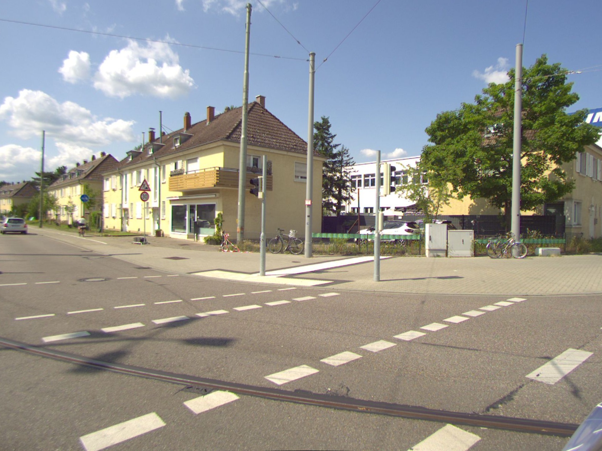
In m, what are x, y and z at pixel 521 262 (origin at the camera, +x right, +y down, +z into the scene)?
(8.21, 1.34, 13.72)

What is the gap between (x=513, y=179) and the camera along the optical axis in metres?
17.6

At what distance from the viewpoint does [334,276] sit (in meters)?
10.7

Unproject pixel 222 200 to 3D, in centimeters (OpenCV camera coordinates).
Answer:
(-492, -149, 2361)

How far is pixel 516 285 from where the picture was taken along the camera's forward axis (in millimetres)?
9484

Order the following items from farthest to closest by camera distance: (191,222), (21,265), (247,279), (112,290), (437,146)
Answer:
1. (191,222)
2. (437,146)
3. (21,265)
4. (247,279)
5. (112,290)

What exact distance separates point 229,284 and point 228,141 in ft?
51.0

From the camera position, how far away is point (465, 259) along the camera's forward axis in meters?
14.4

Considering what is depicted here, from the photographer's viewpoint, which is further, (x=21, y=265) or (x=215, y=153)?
(x=215, y=153)

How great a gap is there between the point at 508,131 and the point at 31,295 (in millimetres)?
20092

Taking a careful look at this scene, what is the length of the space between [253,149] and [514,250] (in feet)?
54.1

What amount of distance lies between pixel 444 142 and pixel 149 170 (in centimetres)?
2486

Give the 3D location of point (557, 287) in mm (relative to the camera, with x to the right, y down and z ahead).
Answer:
(6462, 1499, 9289)

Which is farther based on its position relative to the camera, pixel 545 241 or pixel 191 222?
pixel 191 222

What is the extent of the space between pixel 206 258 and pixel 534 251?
48.1 feet

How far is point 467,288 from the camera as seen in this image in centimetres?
899

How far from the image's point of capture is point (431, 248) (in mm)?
15859

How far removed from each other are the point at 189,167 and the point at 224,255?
1323 centimetres

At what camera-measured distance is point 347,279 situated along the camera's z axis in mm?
10119

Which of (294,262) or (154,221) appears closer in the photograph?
(294,262)

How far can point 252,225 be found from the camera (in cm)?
2517

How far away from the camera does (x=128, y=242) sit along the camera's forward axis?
2441cm

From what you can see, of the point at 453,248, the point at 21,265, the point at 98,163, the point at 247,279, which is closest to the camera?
the point at 247,279
